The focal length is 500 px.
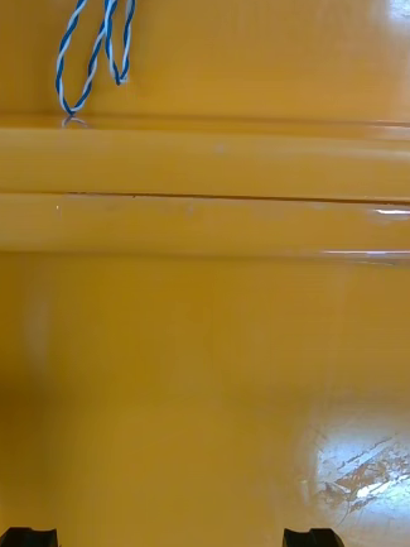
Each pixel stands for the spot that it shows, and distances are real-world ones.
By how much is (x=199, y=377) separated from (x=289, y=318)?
0.148ft

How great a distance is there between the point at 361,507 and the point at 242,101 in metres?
0.193

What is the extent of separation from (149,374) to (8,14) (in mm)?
143

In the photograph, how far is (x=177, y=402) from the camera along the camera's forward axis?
21.4cm

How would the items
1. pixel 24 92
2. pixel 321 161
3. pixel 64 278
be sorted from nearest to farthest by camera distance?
1. pixel 321 161
2. pixel 24 92
3. pixel 64 278

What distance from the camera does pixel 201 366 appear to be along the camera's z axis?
210 mm

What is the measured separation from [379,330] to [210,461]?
0.311 ft

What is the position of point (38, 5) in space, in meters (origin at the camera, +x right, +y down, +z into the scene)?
(-0.056, -0.090, 0.168)

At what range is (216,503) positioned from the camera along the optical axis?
23.1cm

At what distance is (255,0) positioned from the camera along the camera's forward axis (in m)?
0.173

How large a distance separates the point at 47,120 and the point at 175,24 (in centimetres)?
5.5

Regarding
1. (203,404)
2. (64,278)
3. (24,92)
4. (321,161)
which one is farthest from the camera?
(203,404)

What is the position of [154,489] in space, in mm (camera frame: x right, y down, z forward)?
(-24, 101, 227)

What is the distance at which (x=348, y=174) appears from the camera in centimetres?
12.6

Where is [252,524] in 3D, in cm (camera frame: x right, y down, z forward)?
(2.3, 12.2, 23.7)

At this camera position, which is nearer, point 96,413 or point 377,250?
point 377,250

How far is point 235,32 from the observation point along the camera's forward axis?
17.5 cm

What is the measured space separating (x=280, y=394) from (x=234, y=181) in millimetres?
122

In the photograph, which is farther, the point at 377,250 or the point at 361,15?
the point at 361,15

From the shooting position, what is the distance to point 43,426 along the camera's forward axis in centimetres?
21.3

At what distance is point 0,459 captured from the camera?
216 millimetres

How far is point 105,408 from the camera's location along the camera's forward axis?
0.213m

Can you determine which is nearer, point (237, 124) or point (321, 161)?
point (321, 161)
